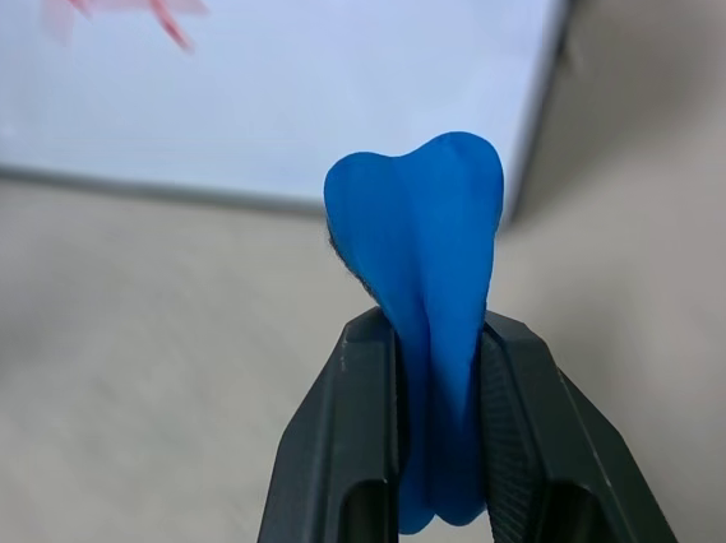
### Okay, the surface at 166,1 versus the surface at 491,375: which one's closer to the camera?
The surface at 491,375

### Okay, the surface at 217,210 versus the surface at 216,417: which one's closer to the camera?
The surface at 216,417

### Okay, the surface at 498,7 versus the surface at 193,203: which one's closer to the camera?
The surface at 498,7

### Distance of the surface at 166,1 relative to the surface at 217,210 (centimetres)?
About 7.8 cm

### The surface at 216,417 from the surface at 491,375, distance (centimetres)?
About 12.6 cm

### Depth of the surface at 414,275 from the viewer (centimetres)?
About 8.5 cm

